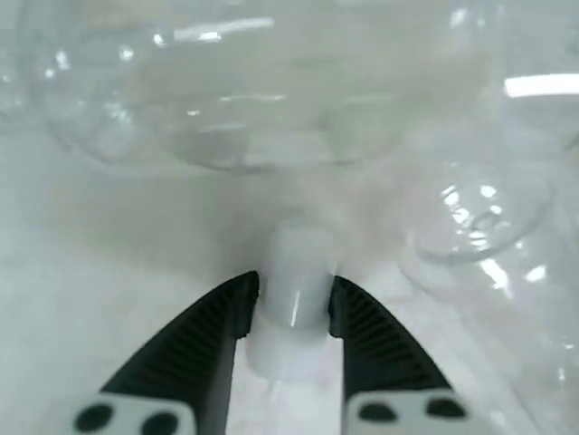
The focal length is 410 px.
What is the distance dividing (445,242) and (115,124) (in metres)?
0.105

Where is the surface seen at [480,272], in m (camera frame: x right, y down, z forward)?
(0.061, 0.018, 0.137)

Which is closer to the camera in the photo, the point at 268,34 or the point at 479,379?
the point at 268,34

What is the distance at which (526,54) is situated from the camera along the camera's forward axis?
108mm

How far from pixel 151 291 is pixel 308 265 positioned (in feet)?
0.175

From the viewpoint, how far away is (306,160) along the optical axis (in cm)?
11.9

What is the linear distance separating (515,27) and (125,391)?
0.407ft

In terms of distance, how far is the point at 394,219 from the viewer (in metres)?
0.128

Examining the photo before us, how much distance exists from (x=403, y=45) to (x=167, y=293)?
0.103 metres

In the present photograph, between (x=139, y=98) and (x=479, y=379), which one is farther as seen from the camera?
(x=479, y=379)

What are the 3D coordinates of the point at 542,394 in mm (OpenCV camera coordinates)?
(95, 69, 159)

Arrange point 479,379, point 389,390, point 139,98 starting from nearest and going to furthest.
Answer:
1. point 389,390
2. point 139,98
3. point 479,379

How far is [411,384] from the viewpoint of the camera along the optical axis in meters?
0.083

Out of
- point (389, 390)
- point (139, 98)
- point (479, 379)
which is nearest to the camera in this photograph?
point (389, 390)

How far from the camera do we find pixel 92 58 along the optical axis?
4.19 inches

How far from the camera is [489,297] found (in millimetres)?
141

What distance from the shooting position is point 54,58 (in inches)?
4.18

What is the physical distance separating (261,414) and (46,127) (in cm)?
12.3

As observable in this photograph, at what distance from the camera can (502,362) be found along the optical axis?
15.3cm

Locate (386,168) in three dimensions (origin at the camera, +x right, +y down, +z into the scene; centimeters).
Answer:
(2.6, -1.5, 12.0)

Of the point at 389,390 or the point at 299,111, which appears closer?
the point at 389,390

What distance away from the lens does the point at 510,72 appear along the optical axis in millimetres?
110

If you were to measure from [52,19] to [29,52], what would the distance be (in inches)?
0.42
